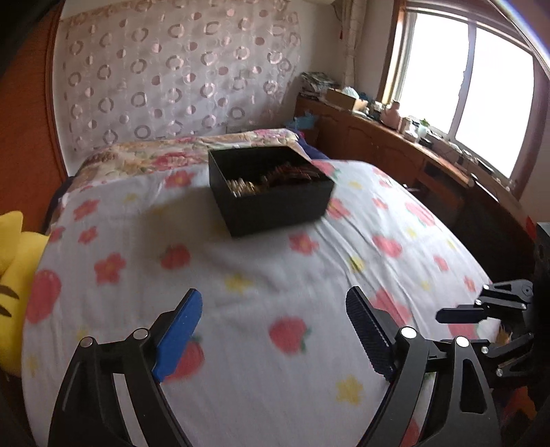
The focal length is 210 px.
Can you see the patterned curtain? Return a boolean.
true

The surface at (208, 142) and the surface at (317, 86): how much farther off is the second one (mm)? Leave out the unit.
591

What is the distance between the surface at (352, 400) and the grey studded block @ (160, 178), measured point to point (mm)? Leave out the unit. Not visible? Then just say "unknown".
unknown

How far is the floral bed sheet @ (241, 275) from where the picture was taken (mm)? Leave out the unit. Not visible? Then just say "unknown".
197

The surface at (199, 103) — depth (mm)? Leave out the unit.
1595

